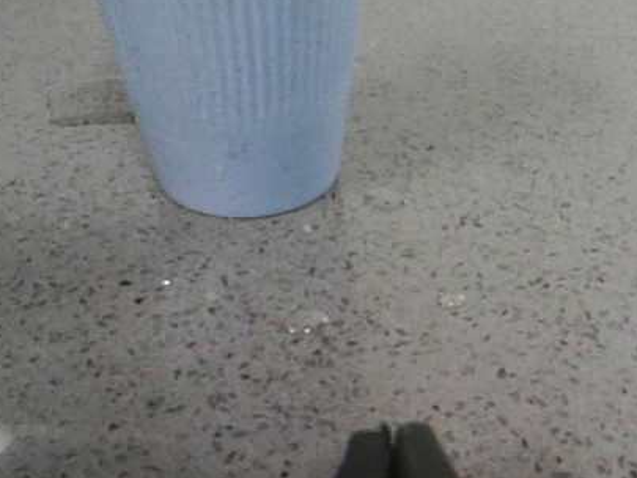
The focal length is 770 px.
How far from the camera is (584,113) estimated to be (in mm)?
288

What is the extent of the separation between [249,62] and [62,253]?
74 mm

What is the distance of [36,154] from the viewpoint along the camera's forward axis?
0.262m

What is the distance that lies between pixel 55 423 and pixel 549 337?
0.115 m

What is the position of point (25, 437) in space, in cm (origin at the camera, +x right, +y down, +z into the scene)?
(-6.0, 4.1, 16.5)

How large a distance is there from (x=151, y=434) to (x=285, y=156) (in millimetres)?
88

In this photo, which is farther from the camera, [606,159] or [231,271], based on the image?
[606,159]

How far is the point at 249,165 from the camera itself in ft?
0.713

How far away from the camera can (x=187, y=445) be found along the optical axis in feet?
0.533

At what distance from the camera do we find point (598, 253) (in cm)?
21.5

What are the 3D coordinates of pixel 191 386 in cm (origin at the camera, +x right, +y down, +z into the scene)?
(-2.8, 3.3, 17.6)

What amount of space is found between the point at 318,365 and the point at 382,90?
0.513 ft

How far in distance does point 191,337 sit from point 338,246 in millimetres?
52

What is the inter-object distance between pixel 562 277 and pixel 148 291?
0.110 meters

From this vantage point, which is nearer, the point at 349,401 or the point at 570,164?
the point at 349,401

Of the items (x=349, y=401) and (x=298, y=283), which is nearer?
(x=349, y=401)

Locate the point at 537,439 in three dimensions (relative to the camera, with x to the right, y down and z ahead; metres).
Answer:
(0.047, 0.043, 0.161)

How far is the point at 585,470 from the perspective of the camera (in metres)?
0.154

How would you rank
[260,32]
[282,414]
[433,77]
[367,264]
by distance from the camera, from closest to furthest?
[282,414]
[260,32]
[367,264]
[433,77]

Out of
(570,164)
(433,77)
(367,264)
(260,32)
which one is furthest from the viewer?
(433,77)

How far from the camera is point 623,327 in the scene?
18.9 cm

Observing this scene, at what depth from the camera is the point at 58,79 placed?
1.023 feet

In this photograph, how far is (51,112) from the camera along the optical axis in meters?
0.288
